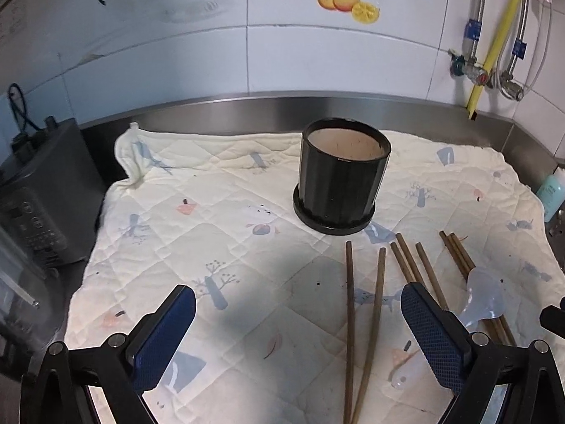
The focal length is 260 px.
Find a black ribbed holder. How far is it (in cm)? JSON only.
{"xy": [340, 176], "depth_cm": 26.1}
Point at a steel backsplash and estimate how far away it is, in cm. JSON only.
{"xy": [255, 106], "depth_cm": 35.8}
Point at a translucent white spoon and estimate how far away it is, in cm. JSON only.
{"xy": [482, 296], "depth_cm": 25.1}
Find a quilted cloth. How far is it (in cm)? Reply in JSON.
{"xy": [214, 222], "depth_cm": 32.2}
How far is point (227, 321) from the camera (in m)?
0.23
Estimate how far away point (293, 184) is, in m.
0.38
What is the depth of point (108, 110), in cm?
32.0
